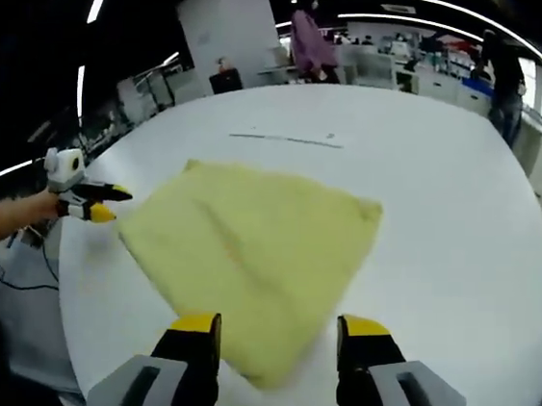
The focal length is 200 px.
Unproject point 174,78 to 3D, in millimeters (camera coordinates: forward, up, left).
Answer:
(3977, 3152, 2364)

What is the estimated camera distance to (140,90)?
3.926m

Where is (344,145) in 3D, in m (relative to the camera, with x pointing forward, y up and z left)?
(0.338, 0.104, -0.129)

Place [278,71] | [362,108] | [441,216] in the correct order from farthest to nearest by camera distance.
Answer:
[278,71] > [362,108] > [441,216]

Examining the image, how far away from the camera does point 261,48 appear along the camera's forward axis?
232.5 centimetres

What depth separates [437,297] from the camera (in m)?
0.122

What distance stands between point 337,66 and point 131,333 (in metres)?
2.070

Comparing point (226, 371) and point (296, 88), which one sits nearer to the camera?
point (226, 371)

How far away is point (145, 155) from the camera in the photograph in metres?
0.607

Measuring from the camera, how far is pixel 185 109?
1.149m

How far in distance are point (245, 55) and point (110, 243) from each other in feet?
9.775

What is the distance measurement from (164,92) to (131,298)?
5630 millimetres

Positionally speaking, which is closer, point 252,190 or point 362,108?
point 252,190

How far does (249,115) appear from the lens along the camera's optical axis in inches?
23.23

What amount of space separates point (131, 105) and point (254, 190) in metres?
5.788

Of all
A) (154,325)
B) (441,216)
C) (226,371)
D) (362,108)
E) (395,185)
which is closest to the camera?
(226,371)

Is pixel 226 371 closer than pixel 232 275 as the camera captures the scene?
Yes

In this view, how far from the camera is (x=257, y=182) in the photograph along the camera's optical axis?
0.297 m

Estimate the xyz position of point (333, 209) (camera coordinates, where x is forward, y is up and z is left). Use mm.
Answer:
(223, -6, -71)

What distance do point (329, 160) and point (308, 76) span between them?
1.681 metres

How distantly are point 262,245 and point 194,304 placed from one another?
0.092m

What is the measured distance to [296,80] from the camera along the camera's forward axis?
2410mm

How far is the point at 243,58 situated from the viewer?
92.07 inches
